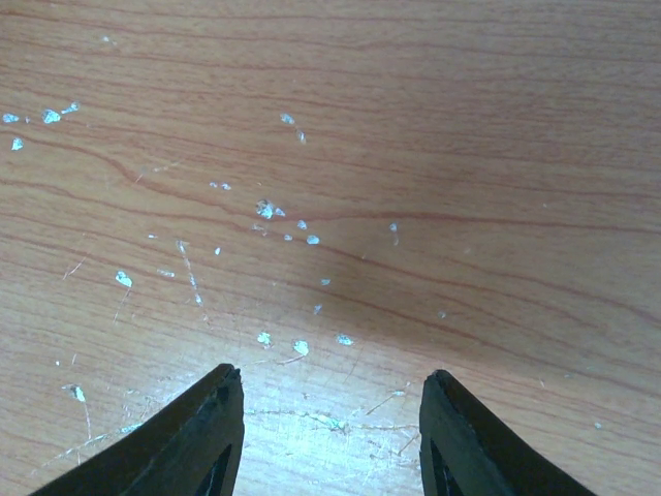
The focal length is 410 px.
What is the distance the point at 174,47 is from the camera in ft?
0.405

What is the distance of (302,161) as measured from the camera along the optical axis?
0.120m

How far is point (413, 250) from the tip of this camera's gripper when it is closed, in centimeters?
4.4

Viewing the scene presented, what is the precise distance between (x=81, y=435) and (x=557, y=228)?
0.171 m

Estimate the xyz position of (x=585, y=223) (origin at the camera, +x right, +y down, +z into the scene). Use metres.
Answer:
(0.068, -0.006, 0.107)

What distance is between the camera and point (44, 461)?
0.485 ft

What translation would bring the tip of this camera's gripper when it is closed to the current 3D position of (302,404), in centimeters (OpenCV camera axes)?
(-1.0, 1.7, 3.2)

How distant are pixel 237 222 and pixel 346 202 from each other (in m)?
0.035

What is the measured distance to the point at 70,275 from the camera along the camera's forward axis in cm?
13.8

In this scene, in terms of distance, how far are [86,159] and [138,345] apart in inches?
2.53

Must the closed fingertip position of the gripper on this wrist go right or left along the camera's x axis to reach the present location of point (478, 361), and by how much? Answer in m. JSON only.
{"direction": "right", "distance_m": 0.041}

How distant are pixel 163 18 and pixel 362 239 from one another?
0.091 metres

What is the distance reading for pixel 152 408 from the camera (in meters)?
0.137

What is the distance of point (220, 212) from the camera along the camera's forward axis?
0.413 ft

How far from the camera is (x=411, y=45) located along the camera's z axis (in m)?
0.111

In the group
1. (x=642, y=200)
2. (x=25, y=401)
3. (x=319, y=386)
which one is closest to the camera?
(x=642, y=200)

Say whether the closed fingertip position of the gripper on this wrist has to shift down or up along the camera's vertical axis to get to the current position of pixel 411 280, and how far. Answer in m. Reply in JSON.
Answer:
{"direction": "up", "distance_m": 0.023}

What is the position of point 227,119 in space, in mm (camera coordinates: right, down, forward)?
(-31, -38, 122)

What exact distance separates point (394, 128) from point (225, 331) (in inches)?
3.18

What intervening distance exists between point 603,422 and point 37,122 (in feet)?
0.650

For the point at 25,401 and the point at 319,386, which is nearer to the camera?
the point at 319,386

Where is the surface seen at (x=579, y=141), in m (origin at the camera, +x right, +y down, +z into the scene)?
(0.066, -0.028, 0.106)

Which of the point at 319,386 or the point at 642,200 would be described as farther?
the point at 319,386

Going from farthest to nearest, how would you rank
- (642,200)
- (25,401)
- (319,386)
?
(25,401) > (319,386) > (642,200)

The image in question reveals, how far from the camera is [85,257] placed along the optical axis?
0.447 ft

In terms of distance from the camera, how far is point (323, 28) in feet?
0.377

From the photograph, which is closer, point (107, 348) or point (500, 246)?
point (500, 246)
